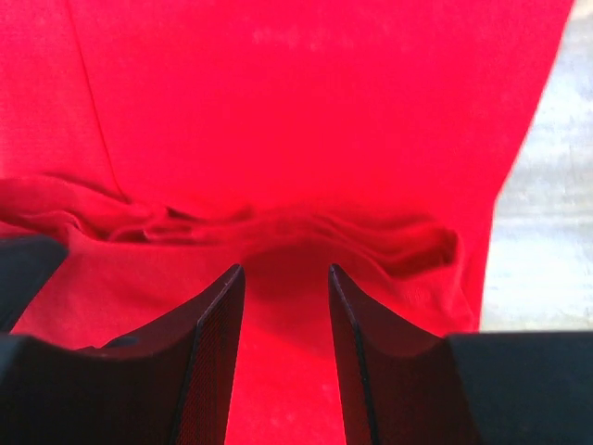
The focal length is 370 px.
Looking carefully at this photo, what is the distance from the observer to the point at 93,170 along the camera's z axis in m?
0.171

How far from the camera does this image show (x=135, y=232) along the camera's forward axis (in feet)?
0.554

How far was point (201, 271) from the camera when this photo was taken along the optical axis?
0.166m

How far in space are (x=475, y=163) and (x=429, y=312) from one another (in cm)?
6.2

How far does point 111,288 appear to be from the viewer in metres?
0.177

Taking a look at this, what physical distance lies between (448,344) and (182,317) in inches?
2.84

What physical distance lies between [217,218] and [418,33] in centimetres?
10.9

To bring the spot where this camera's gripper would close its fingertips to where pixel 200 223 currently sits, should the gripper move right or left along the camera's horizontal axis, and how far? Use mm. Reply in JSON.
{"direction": "left", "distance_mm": 38}

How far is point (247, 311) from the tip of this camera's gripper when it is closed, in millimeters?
33

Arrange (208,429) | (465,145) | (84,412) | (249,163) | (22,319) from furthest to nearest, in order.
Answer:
(22,319)
(249,163)
(465,145)
(208,429)
(84,412)

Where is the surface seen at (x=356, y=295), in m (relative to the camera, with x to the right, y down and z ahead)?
(0.017, 0.021, 0.109)

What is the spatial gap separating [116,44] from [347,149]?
0.112 meters

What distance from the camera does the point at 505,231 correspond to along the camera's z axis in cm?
15.0

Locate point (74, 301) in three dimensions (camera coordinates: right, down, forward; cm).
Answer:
(-11.4, 3.9, 18.3)

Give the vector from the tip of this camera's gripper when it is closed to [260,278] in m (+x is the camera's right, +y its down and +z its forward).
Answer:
(-0.011, 0.004, 0.013)

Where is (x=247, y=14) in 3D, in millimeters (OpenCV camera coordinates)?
(-20, -83, 143)

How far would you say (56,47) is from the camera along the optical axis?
16.4 cm

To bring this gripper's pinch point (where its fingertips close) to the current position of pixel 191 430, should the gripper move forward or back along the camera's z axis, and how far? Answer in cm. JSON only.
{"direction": "back", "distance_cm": 7.0}

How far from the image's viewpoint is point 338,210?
15.2 cm

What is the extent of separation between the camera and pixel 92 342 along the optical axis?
0.188 meters

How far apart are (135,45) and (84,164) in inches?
2.36

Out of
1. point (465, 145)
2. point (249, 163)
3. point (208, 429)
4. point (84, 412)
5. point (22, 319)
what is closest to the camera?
point (84, 412)

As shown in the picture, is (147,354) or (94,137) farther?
(94,137)

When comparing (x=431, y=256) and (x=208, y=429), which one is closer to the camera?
(x=208, y=429)

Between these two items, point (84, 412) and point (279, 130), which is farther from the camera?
point (279, 130)

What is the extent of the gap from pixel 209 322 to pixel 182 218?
0.082 meters

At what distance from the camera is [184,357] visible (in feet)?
0.243
